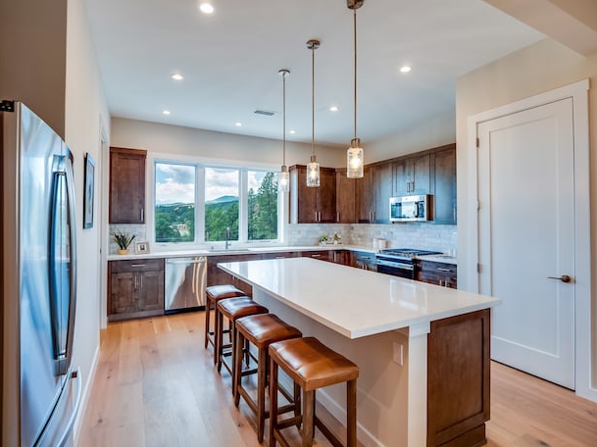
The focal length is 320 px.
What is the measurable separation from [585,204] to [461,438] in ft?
6.44

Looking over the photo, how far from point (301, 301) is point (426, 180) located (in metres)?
3.41

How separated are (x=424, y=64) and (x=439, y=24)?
63cm

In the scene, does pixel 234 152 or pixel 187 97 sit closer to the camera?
pixel 187 97

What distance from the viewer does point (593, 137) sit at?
95.0 inches

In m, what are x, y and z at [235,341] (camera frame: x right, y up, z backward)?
(-0.47, -0.89, -2.38)

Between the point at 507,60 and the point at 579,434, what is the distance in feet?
9.73

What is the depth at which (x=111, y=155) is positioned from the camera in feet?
14.3

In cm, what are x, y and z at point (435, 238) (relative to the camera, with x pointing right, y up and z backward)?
(207, -23, -481)

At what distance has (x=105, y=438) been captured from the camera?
1971 millimetres

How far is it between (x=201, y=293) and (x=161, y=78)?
2.92 meters

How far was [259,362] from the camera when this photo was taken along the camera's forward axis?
1.98 meters

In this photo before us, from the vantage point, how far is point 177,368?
115 inches

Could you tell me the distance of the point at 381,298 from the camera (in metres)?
1.91

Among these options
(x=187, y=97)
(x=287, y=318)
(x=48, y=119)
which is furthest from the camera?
(x=187, y=97)

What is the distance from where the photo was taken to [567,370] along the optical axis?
2.57 m

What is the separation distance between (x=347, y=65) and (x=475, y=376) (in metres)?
2.80

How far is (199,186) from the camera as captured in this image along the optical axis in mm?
5260

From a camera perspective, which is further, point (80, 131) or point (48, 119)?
point (80, 131)

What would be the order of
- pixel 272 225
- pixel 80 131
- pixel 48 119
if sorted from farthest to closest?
pixel 272 225, pixel 80 131, pixel 48 119

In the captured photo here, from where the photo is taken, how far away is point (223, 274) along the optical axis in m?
4.85

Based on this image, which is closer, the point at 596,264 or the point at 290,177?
the point at 596,264

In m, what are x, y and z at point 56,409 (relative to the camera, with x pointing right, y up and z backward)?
(-0.93, -0.72, -1.21)
